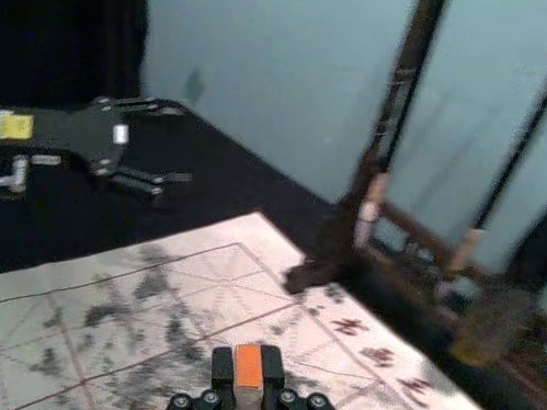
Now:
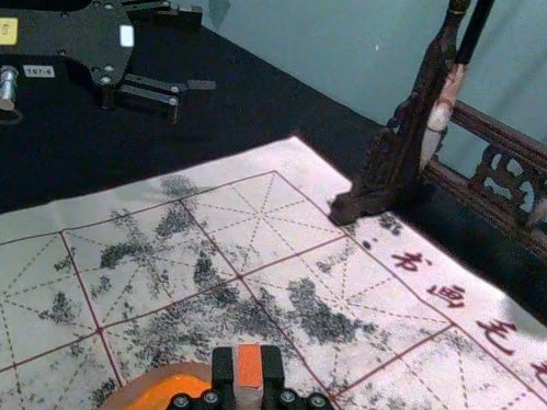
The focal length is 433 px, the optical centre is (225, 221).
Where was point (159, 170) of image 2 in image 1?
[137, 239]
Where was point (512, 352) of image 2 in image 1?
[425, 405]
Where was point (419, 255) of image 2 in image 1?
[356, 322]
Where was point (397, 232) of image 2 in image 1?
[338, 301]
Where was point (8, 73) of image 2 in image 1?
[22, 161]
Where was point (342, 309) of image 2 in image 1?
[291, 367]
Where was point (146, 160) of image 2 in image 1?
[126, 229]
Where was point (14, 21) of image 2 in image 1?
[29, 119]
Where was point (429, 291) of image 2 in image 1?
[362, 352]
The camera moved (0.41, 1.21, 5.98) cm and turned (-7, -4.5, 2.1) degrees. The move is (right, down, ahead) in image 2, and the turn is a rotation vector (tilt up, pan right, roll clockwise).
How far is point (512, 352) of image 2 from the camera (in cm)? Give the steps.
Same point in image 1: (425, 405)
Lens distortion: small
Without the rotation = (425, 405) rotated by (7, 4.5, -2.1) degrees = (464, 343)
Parallax in x = 464 − 512 = -48 px
Pixels from centre = 464 − 225 = 239 px
Depth = (focal length × move right − pixels from centre × move ahead) / parallax = (433 × 0.41 − 239 × 5.98) / (-48) = (177.53 − 1429.22) / (-48) = -1251.69 / (-48) = 26.1 cm
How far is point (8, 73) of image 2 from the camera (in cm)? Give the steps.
Same point in image 1: (22, 161)
Lens distortion: small
Without the rotation = (22, 161) rotated by (7, 4.5, -2.1) degrees = (55, 116)
Parallax in x = 55 − 8 = 47 px
Pixels from centre = 55 − 225 = -170 px
Depth = (focal length × move right − pixels from centre × move ahead) / parallax = (433 × 0.41 − (-170) × 5.98) / 47 = (177.53 − (-1016.6)) / 47 = 1194.13 / 47 = 25.4 cm
